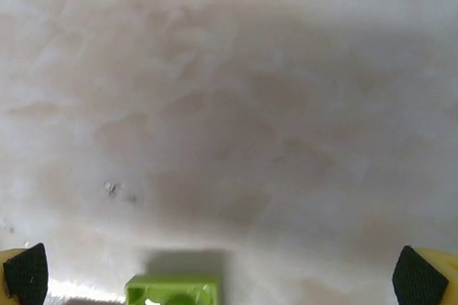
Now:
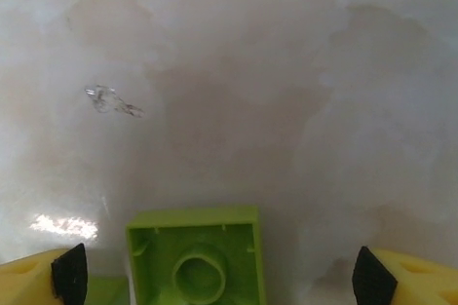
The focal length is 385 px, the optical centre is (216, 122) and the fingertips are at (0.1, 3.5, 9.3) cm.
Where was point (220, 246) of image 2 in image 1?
[192, 303]
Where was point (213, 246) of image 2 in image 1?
[187, 303]
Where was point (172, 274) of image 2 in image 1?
out of view
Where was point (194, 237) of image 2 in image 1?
[174, 296]
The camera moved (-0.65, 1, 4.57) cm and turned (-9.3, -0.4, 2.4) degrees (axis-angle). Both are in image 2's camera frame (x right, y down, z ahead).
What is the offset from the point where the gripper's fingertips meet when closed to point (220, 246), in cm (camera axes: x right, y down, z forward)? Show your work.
Match in image 1: (192, 303)
Lens distortion: small, but the point shifts too little to triangulate reliably
Estimated depth ~ 9.5 cm
Right of the camera = (x - centre x) * depth / focal length = (220 - 216) * 9.5 / 385 = 0.1 cm
Down from the camera = (y - centre y) * depth / focal length = (246 - 122) * 9.5 / 385 = 3.1 cm
Offset = (right, down, depth) - fingertips = (0.1, 3.1, 9.5) - (0.1, 3.5, 9.3) = (0.0, -0.4, 0.2) cm
Between the fingers? yes
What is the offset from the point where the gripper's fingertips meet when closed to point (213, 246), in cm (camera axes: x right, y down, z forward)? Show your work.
Match in image 1: (187, 303)
Lens distortion: small
Corrected for the turn = (187, 303) rotated by (9.3, 0.4, -2.4) degrees = (197, 232)
Parallax in x = 197 - 213 = -16 px
Pixels from centre = 197 - 216 = -19 px
Depth = (focal length * move right - pixels from centre * move ahead) / parallax = (385 * (-0.65) - (-19) * 4.57) / (-16) = (-250.25 - (-86.83)) / (-16) = -163.42 / (-16) = 10.2 cm
Right of the camera = (x - centre x) * depth / focal length = (213 - 216) * 10.2 / 385 = -0.1 cm
Down from the camera = (y - centre y) * depth / focal length = (246 - 122) * 10.2 / 385 = 3.3 cm
Offset = (right, down, depth) - fingertips = (-0.1, 3.3, 10.2) - (0.1, 3.5, 9.3) = (-0.2, -0.2, 0.9) cm
Between the fingers? maybe
